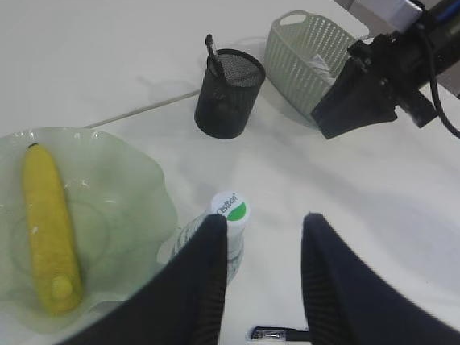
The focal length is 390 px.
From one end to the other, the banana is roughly 0.175 m.
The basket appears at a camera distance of 0.655 m.
